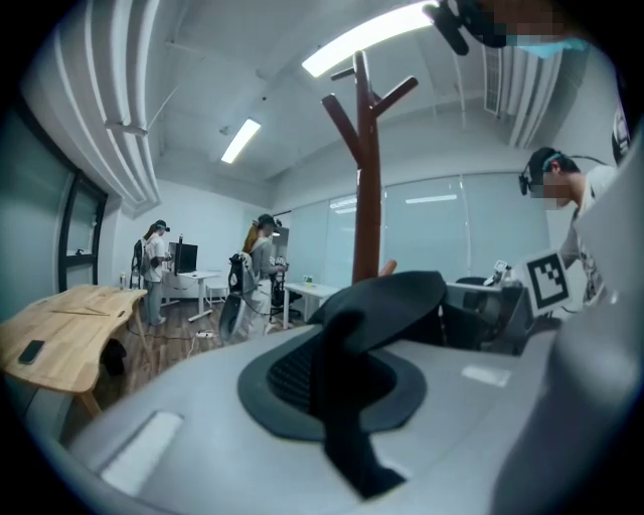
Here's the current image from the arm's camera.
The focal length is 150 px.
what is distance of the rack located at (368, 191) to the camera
About 0.176 meters from the camera.

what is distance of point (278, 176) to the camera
About 4.299 meters from the camera.

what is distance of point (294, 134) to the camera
About 2.455 meters from the camera.

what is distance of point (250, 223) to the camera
About 3.895 meters from the camera.

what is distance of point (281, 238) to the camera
About 4.121 meters from the camera.

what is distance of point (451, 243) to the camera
About 1.621 meters from the camera.

